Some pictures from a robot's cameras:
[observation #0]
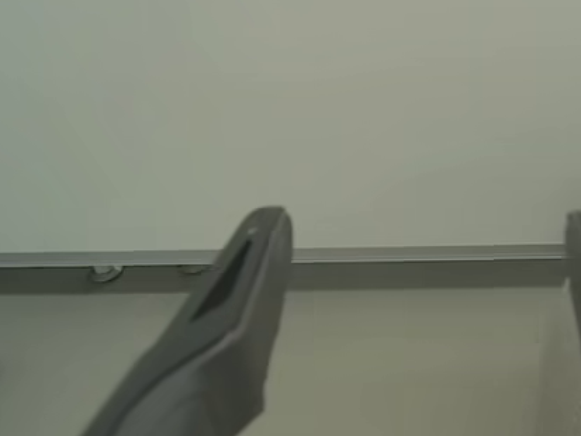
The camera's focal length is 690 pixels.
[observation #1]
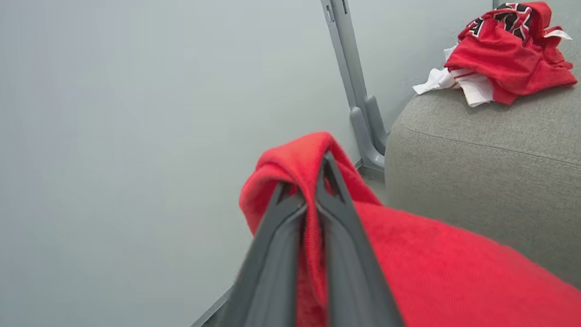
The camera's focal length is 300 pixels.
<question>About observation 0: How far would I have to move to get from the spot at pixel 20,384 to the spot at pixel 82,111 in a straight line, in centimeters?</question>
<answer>Around 29.7 cm, point to point.</answer>
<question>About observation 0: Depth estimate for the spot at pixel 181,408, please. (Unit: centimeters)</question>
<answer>The spot at pixel 181,408 sits about 8.0 cm away.</answer>
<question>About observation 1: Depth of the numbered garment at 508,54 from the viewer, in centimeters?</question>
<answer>Roughly 36.1 cm from the viewpoint.</answer>
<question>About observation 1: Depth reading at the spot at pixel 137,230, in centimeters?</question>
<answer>Approximately 51.2 cm.</answer>
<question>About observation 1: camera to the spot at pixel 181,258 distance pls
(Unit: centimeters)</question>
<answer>The spot at pixel 181,258 sits about 57.7 cm away.</answer>
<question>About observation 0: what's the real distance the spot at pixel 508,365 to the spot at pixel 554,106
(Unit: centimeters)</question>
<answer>I'd say 26.8 cm.</answer>
